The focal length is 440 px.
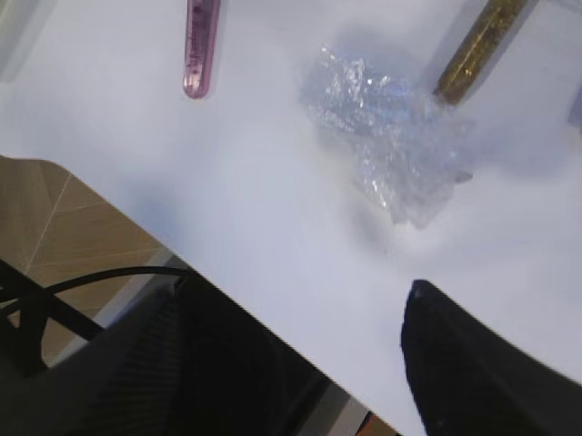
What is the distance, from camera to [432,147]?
8.76 inches

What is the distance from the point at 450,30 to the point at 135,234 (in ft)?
4.02

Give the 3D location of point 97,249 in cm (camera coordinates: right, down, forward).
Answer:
(-59.5, 14.8, 137.0)

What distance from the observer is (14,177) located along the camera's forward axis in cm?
144.8

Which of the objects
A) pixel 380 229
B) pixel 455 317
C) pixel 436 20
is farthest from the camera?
pixel 380 229

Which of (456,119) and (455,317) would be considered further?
(456,119)

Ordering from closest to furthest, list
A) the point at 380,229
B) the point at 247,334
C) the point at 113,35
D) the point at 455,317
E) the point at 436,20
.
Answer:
1. the point at 455,317
2. the point at 436,20
3. the point at 380,229
4. the point at 113,35
5. the point at 247,334

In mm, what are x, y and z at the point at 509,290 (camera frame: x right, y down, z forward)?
(107, 44, 222)

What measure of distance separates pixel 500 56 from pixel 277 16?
11.2 centimetres

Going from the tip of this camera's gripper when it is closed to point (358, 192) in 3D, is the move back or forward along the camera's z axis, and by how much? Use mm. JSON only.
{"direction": "forward", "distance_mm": 118}

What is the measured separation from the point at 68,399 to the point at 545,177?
21.0 centimetres

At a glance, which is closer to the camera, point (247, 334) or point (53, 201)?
point (247, 334)

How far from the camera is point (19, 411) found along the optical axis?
6.5cm

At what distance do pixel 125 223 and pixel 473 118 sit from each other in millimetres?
1240

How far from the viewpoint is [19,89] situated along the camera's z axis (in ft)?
1.00

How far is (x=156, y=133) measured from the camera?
0.899 ft

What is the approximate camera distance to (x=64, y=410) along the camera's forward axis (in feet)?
0.21

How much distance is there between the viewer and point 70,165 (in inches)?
11.86

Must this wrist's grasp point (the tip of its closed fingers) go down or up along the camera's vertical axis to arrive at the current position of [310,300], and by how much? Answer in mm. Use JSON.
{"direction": "down", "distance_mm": 32}

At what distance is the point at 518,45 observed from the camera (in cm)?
20.3

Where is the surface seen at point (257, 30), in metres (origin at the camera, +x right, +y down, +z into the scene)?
(-0.019, -0.092, 0.242)

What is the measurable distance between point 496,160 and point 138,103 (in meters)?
0.20

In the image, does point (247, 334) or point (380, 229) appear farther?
point (247, 334)

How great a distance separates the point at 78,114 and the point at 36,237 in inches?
53.77

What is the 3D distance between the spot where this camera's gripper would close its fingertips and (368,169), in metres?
0.13

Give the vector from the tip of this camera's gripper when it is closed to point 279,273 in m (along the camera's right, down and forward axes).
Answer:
(-0.007, 0.018, 0.141)

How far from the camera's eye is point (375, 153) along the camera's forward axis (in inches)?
9.15
